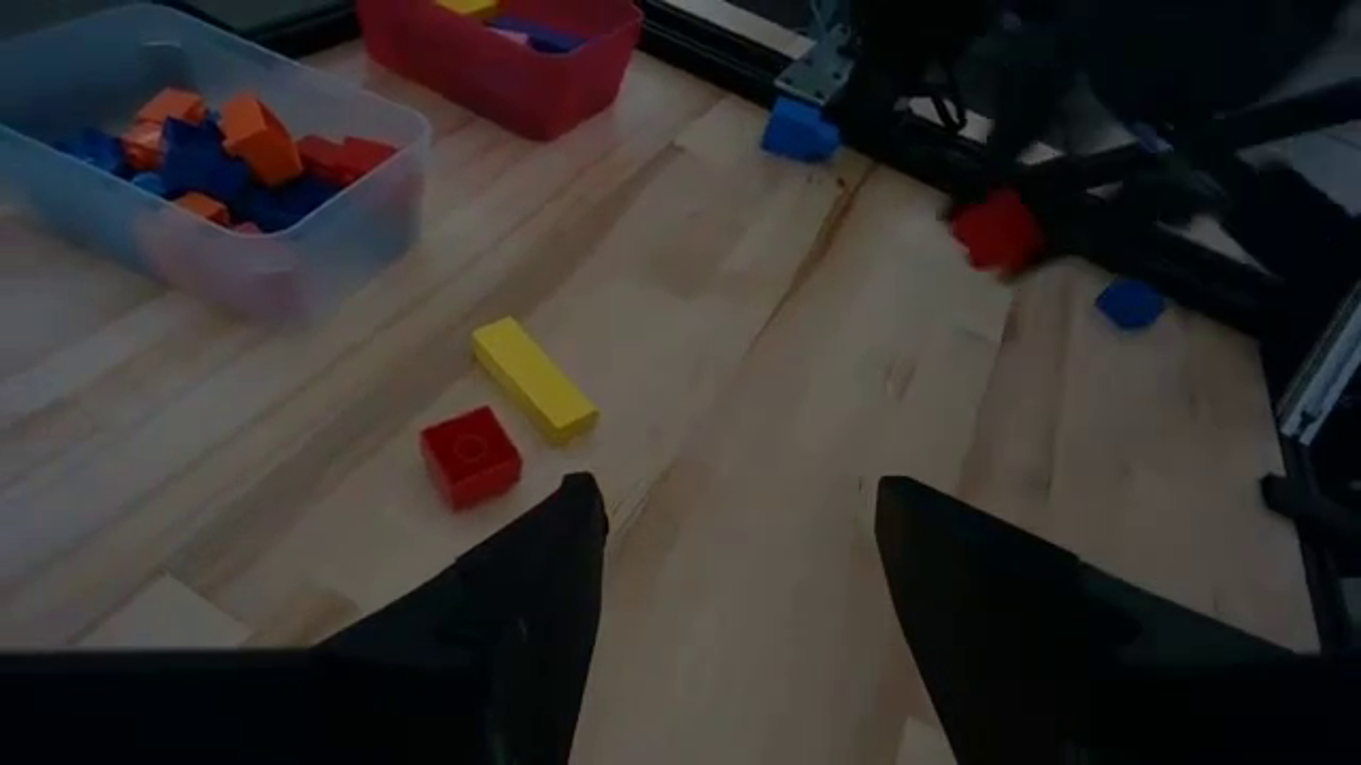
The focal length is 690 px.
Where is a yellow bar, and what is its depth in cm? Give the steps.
Position in the image: (507, 351)
Edge pixels: (513, 396), (551, 362)
Size in the image = sqrt((551 - 513)^2 + (396 - 362)^2) = 51 px
Actual size: about 2.5 cm
Distance from the camera = focal length * actual size / size in the image = 690 * 2.5 / 51 = 33.8 cm
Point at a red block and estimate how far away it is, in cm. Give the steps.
Position in the image: (471, 453)
Edge pixels: (430, 474), (511, 442)
Size in the image = sqrt((511 - 430)^2 + (474 - 442)^2) = 87 px
Actual size: about 3.5 cm
Distance from the camera = focal length * actual size / size in the image = 690 * 3.5 / 87 = 27.8 cm
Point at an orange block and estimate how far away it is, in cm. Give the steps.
Position in the image: (258, 141)
Edge pixels: (244, 158), (280, 122)
Size in the image = sqrt((280 - 244)^2 + (158 - 122)^2) = 51 px
Actual size: about 2.6 cm
Distance from the camera = focal length * actual size / size in the image = 690 * 2.6 / 51 = 35.2 cm
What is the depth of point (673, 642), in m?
0.279
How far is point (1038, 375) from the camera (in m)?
0.448
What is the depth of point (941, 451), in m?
0.383
